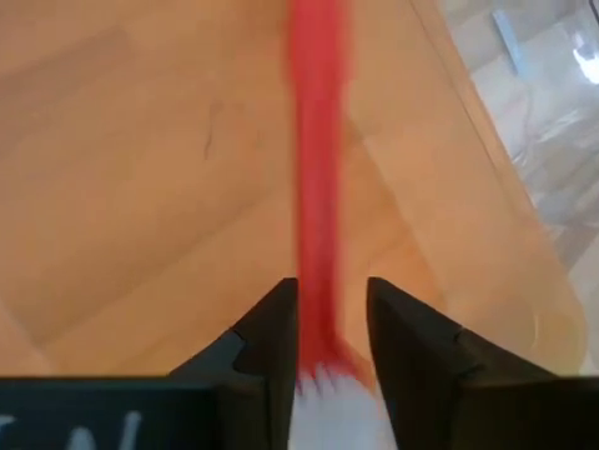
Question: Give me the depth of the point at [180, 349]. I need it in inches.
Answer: 6.6 inches

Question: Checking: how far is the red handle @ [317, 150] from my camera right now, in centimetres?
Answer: 19.1 centimetres

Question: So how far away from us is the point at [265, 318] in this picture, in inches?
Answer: 3.1 inches

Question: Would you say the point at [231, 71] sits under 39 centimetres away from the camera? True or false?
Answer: True

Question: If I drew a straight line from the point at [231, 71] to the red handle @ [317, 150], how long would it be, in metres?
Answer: 0.052 metres

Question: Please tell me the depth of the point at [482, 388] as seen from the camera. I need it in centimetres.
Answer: 5.2 centimetres

